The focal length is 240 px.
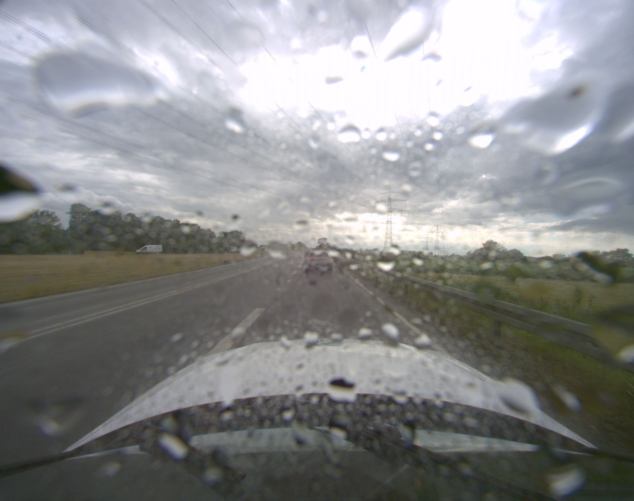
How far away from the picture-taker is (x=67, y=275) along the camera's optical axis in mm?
15441

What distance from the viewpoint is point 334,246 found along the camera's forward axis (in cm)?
1399

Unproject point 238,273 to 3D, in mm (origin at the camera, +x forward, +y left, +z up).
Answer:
(16737, 5863, -1666)

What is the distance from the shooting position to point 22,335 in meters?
4.46

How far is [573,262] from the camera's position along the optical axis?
140 feet

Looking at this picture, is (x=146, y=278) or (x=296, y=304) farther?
(x=146, y=278)

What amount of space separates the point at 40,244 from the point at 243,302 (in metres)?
82.5

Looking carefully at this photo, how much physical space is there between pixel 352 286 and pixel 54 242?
85.7 m

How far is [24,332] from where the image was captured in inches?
185

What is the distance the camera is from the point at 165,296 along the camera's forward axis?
27.0 ft

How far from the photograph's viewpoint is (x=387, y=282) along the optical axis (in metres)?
11.4

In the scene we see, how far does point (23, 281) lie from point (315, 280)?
52.5 feet

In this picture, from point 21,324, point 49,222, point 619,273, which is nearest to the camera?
point 21,324

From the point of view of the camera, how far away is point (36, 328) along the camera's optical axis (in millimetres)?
4749

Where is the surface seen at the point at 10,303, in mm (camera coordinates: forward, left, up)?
(7743, 10140, -1749)

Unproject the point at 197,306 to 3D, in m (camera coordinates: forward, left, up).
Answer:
(6.76, 3.52, -1.62)

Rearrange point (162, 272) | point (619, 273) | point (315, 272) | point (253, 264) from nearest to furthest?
point (315, 272), point (162, 272), point (253, 264), point (619, 273)

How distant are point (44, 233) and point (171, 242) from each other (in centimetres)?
2736

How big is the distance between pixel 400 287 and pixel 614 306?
18423 mm

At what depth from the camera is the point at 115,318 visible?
18.8 feet

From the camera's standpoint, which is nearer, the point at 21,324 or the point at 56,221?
the point at 21,324

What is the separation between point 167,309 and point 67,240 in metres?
83.9

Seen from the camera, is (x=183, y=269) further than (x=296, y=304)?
Yes
